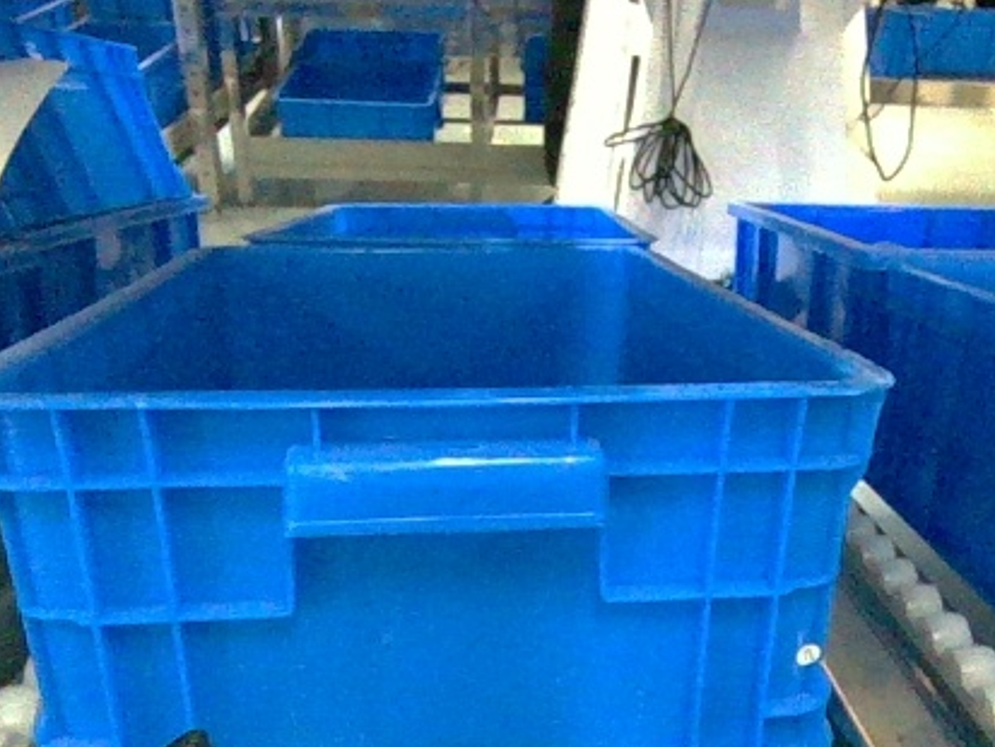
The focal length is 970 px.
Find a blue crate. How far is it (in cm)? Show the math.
Pixel: (420, 521)
Endpoints: (5, 539), (851, 487)
Size in pixels = √((851 − 5)² + (539 − 487)²) = 848 px
Actual size ≈ 28.7 cm
Depth = focal length × actual size / size in pixels = 970 × 28.7 / 848 = 32.8 cm
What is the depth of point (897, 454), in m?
0.678
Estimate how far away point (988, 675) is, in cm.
48.7
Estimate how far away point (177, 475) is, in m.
0.306
